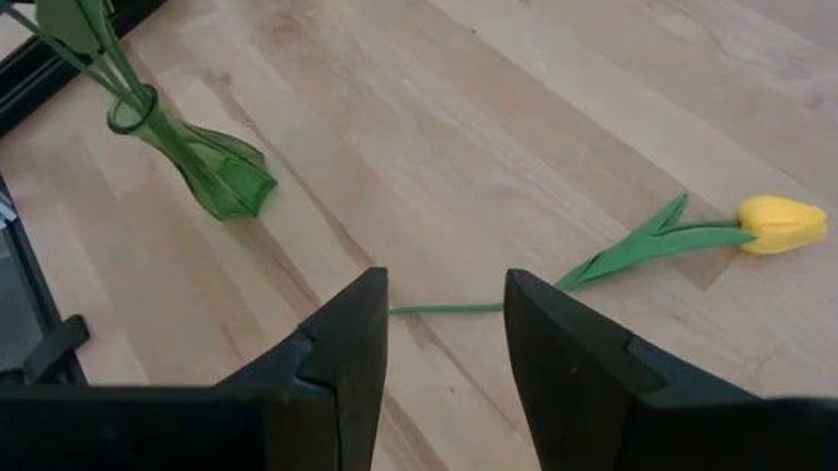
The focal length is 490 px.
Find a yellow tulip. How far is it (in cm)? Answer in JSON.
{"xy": [784, 221], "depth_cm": 27.5}
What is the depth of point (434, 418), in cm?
30.9
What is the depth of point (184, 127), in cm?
33.4
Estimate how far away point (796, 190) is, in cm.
30.6
